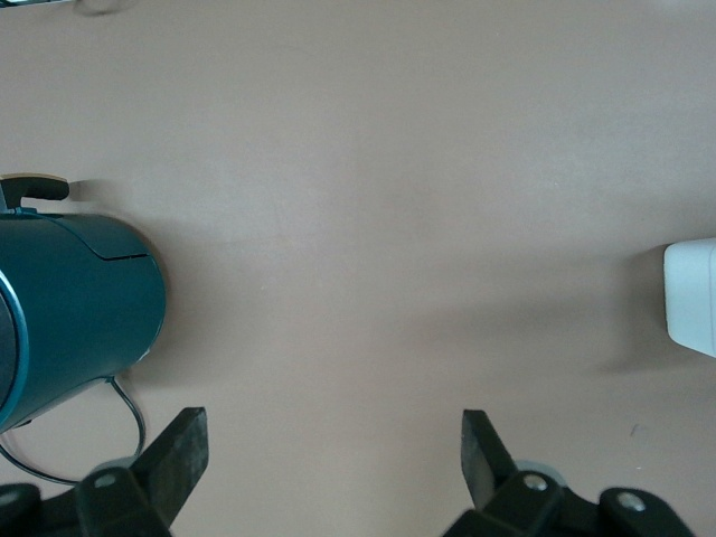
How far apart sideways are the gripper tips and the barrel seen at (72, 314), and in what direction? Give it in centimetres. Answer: Something like 27.3 centimetres left.
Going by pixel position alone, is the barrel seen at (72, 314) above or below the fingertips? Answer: In the photo, the barrel seen at (72, 314) is above the fingertips.
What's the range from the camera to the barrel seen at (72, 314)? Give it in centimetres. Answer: It's about 42.1 centimetres away.
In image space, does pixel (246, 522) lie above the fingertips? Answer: No.
